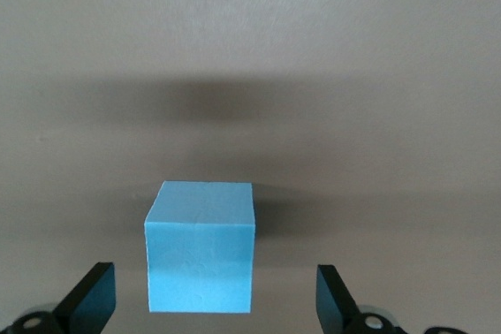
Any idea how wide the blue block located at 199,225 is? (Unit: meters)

0.060m

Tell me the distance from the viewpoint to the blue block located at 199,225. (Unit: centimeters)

19.0cm

